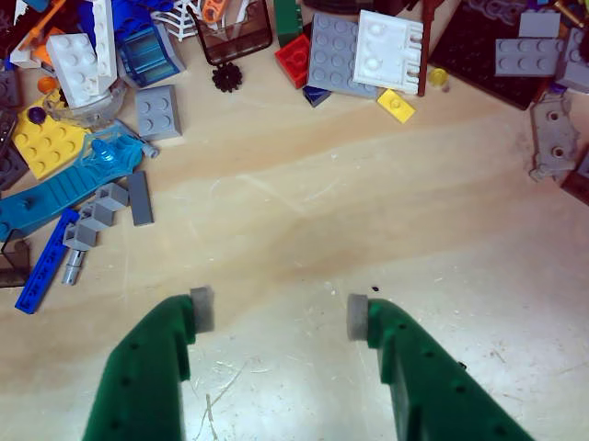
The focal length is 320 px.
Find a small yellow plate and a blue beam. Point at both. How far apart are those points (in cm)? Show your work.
Small yellow plate: at (397, 105), depth: about 14.7 cm
Blue beam: at (46, 261), depth: about 14.3 cm
Gap in the image plane: about 17.4 cm
Depth gap = 14.7 - 14.3 = 0.4 cm
Distance = sqrt(gap in the image plane^2 + depth gap^2) = sqrt(17.4^2 + 0.4^2) = 17.4 cm
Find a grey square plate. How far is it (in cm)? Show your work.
Pixel: (158, 112)
Opposite edges: (153, 87), (160, 138)
Span in the image = sqrt((160 - 153)^2 + (138 - 87)^2) = 51 px
Actual span: about 2.3 cm
Distance = focal length * actual span / span in the image = 320 * 2.3 / 51 = 14.4 cm
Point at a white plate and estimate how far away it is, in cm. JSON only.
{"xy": [387, 50], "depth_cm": 14.3}
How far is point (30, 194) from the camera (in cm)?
14.5
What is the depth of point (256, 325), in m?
0.141
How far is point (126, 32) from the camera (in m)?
0.143
